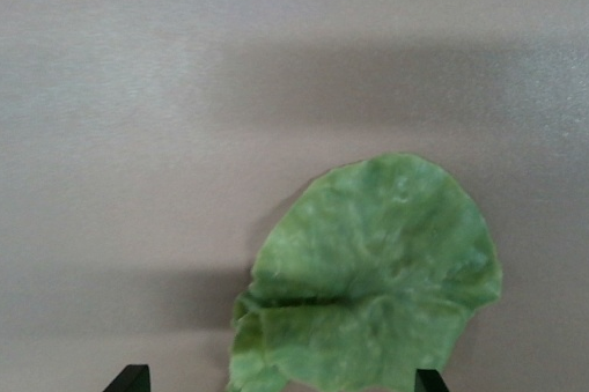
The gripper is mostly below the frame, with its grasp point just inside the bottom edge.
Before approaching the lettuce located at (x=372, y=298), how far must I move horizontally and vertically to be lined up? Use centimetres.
3.8 centimetres to the right; 2.3 centimetres up
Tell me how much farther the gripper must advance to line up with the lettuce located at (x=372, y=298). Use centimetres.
4.4 centimetres
